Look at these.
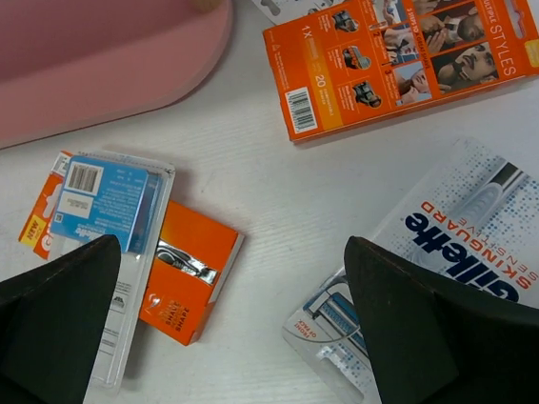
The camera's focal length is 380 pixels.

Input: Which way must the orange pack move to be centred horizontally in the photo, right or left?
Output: Left
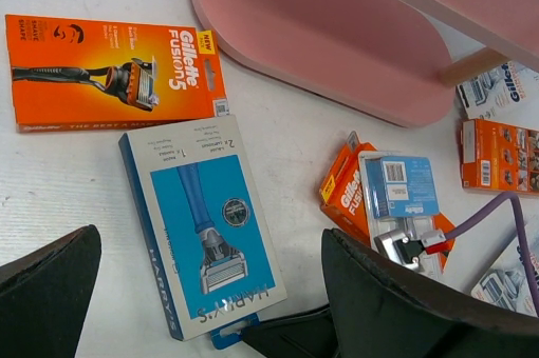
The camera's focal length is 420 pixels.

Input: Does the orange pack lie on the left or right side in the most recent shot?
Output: Right
